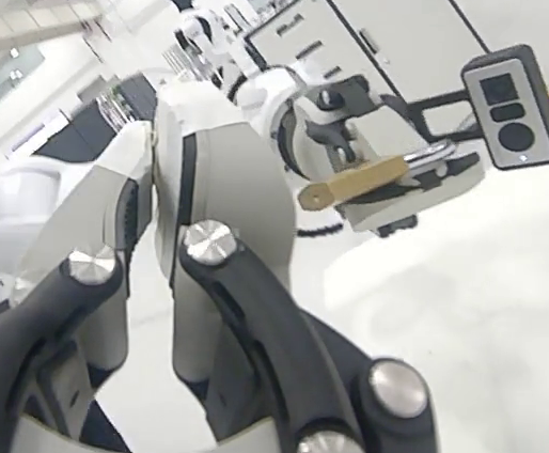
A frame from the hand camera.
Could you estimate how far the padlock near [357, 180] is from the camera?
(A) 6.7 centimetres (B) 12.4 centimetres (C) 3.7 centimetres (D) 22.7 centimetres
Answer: D
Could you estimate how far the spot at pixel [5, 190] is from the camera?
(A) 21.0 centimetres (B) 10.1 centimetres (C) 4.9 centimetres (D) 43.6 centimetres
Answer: D
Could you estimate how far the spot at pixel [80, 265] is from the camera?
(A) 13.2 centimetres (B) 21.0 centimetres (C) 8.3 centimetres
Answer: C
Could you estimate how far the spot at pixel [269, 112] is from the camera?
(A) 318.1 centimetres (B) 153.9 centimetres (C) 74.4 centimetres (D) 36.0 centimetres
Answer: D
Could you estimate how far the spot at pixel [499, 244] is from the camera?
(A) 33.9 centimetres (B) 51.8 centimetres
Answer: B
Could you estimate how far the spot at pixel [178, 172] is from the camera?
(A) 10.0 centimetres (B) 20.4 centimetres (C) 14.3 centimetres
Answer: A
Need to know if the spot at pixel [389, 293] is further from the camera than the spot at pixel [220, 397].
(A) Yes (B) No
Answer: A
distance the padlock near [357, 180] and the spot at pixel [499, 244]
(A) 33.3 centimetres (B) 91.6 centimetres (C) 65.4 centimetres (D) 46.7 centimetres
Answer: A
